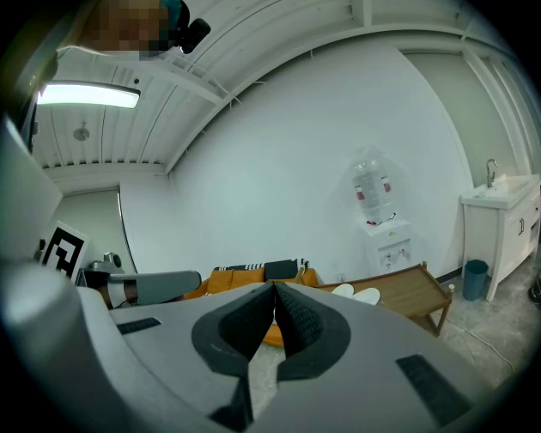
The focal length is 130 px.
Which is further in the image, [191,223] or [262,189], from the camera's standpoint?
[191,223]

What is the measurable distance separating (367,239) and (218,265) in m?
2.09

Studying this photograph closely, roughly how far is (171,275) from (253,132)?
1.62 meters

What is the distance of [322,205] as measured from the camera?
1.12 metres

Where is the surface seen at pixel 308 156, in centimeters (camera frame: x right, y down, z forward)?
(35.3, -55.7, 111.2)

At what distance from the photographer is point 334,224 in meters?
1.09

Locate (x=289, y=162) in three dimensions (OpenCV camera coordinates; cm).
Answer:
(18.8, -53.0, 121.0)

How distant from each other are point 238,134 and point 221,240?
4.871 ft

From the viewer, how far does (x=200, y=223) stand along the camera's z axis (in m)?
2.08

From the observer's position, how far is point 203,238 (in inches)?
82.13

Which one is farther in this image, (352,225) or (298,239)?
(298,239)

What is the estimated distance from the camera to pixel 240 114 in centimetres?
141.4

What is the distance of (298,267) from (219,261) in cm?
136.1

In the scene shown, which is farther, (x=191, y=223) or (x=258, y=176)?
(x=191, y=223)

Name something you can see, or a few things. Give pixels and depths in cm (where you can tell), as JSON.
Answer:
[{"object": "slippers", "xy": [360, 295], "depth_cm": 47.7}, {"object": "table", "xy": [410, 293]}]

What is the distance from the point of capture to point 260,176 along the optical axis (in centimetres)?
139.2

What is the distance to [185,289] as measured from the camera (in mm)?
136
